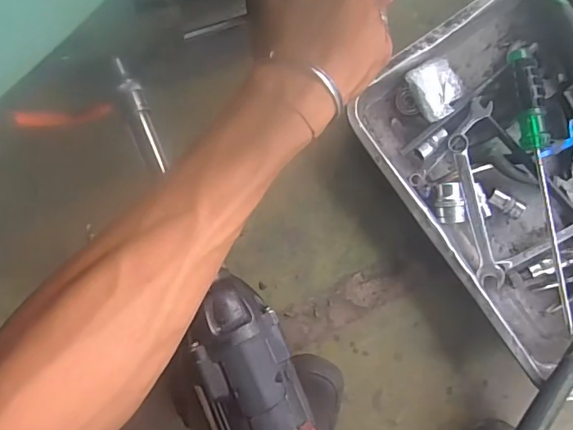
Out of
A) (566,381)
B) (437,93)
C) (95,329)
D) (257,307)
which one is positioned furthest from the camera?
(437,93)

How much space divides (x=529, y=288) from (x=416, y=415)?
0.610 feet

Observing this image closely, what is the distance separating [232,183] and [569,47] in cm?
45.4

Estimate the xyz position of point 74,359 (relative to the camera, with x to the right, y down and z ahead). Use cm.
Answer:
(-9.3, 6.3, 22.1)

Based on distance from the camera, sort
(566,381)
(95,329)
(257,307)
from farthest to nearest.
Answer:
(566,381) → (257,307) → (95,329)

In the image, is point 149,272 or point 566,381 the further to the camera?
point 566,381

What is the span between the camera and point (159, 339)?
0.798 ft

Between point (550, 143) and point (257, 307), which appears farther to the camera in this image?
point (550, 143)

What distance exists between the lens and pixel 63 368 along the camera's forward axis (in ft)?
0.71

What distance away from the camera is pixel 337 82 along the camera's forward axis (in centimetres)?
28.5

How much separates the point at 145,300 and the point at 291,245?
0.32 metres

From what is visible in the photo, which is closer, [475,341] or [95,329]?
[95,329]

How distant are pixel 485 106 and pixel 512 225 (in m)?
0.14

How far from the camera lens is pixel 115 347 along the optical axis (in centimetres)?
23.1

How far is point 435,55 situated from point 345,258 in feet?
0.80

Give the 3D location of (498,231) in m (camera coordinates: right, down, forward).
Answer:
(0.237, 0.018, 0.535)

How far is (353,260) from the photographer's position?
0.55 meters

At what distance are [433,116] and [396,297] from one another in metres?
0.20

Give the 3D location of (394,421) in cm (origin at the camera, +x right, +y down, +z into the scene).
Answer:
(11.8, 22.4, 53.3)

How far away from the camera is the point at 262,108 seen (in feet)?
0.87

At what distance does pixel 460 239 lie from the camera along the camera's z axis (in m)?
0.53

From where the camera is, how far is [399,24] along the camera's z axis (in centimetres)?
56.1

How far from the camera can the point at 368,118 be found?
1.785 ft
